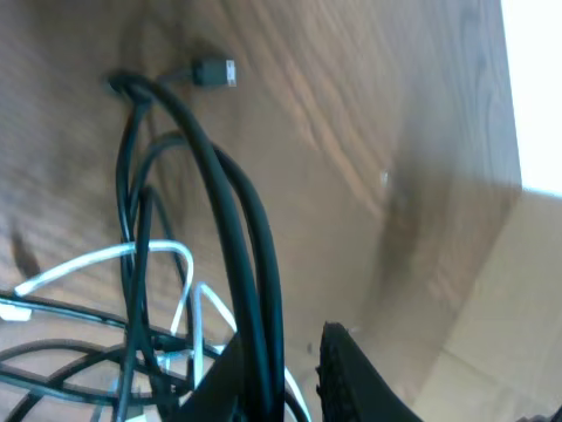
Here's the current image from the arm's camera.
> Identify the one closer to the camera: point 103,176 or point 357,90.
point 103,176
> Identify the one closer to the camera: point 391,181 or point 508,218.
point 391,181
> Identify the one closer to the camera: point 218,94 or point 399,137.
point 218,94
